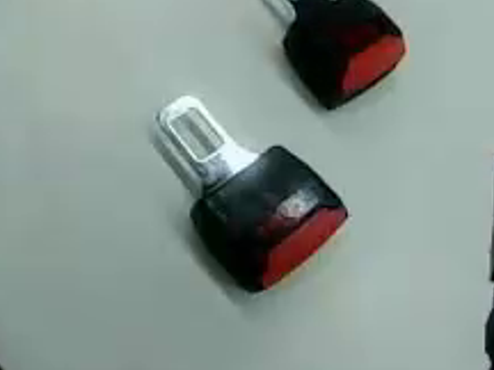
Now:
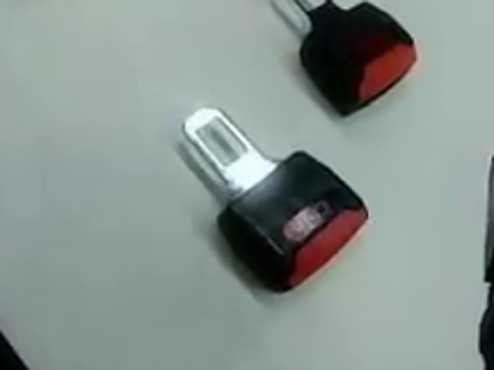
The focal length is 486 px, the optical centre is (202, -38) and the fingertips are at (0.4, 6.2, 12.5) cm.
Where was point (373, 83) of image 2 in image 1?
[359, 76]
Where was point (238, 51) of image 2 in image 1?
[222, 40]
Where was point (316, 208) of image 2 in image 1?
[292, 206]
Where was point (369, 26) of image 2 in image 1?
[355, 17]
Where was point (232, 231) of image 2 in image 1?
[205, 227]
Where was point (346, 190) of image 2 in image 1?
[323, 187]
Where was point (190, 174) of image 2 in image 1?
[166, 167]
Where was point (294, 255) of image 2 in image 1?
[268, 254]
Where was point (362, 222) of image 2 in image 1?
[341, 221]
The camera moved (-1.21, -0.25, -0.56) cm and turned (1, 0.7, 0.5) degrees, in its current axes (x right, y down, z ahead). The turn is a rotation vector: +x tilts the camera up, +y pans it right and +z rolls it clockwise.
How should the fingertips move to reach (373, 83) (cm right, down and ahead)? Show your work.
In image 1: (359, 76)
Lens distortion: too large to triangulate
Estimated depth ≈ 23.4 cm
Right of the camera ≈ 8.8 cm
Down from the camera ≈ 6.3 cm
From the fingertips = (right, down, depth) - fingertips = (8.8, 6.3, 23.4) - (0.4, 6.2, 12.5) = (8.4, 0.1, 10.9) cm
Between the fingers? no
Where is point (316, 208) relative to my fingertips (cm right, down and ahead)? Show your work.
In image 1: (292, 206)
Lens distortion: too large to triangulate
Estimated depth ≈ 17.7 cm
Right of the camera ≈ 4.7 cm
Down from the camera ≈ 10.1 cm
From the fingertips = (right, down, depth) - fingertips = (4.7, 10.1, 17.7) - (0.4, 6.2, 12.5) = (4.3, 3.9, 5.2) cm
Between the fingers? no
